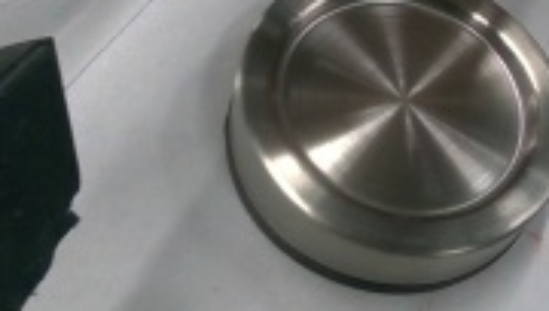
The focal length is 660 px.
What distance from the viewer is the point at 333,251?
0.128m

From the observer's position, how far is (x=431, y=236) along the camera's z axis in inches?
4.87

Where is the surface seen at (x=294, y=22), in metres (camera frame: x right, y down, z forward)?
(0.005, -0.029, 0.143)

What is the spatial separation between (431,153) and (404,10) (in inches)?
1.45

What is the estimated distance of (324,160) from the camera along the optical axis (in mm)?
129

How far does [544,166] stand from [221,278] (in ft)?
0.229

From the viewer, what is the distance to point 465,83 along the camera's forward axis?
0.461 feet

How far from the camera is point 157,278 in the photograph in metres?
0.135

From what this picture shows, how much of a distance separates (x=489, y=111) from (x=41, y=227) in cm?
9.4

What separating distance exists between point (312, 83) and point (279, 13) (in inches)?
0.74

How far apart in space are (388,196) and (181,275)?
44 mm

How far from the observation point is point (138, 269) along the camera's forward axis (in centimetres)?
13.5

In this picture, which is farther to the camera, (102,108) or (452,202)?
(102,108)

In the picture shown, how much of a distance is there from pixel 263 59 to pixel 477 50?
0.159 feet

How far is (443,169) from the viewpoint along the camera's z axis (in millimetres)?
130

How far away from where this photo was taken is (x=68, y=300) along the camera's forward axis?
132mm

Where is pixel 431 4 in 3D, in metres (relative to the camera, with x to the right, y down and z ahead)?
(0.037, -0.035, 0.149)

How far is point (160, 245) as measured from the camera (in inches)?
5.42

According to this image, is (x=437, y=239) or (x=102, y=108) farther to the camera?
(x=102, y=108)

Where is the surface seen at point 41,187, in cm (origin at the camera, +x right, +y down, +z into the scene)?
(-2.7, 0.4, 8.1)
